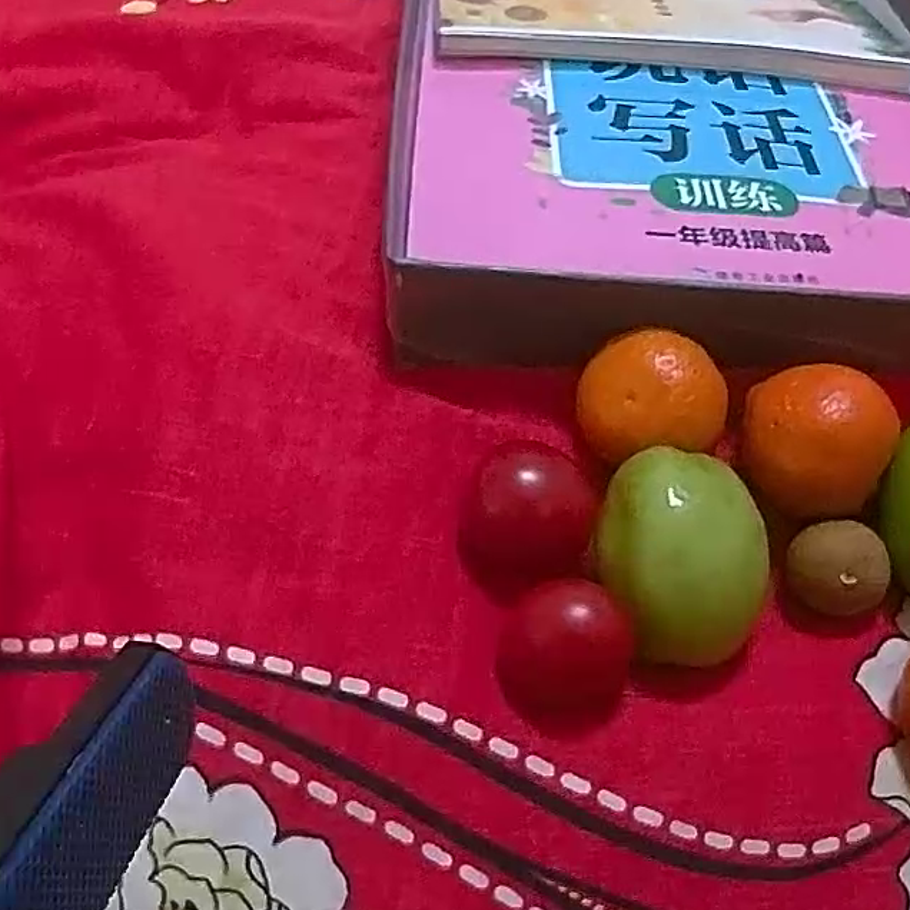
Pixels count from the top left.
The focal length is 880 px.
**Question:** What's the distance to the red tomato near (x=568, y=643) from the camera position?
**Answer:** 0.184 m

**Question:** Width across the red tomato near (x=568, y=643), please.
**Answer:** 0.028 m

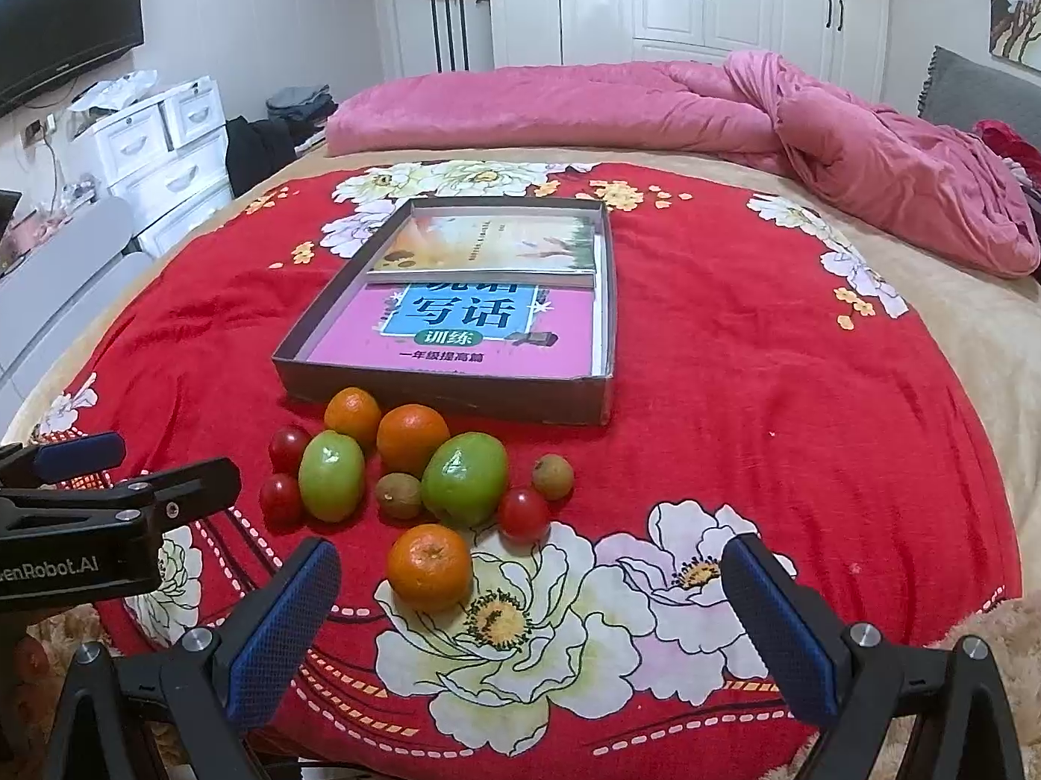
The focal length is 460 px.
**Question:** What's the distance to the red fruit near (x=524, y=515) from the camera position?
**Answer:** 0.219 m

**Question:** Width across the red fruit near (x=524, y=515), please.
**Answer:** 0.026 m

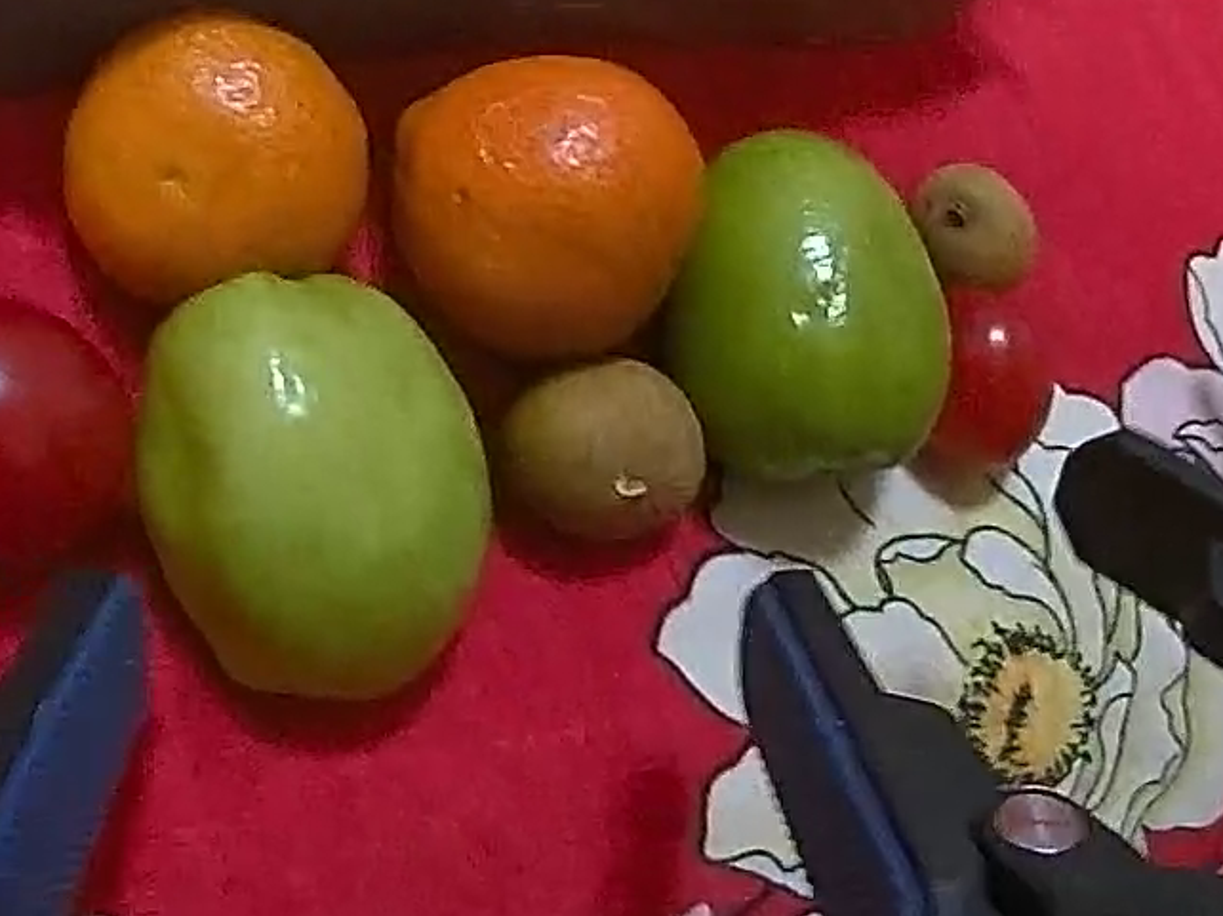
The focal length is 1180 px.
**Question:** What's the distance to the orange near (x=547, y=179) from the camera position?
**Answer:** 0.145 m

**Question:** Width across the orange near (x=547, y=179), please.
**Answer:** 0.040 m

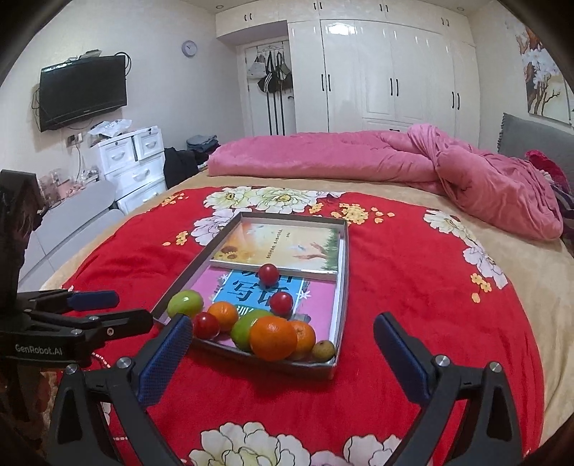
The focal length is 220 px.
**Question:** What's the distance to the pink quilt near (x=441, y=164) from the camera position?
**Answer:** 0.501 m

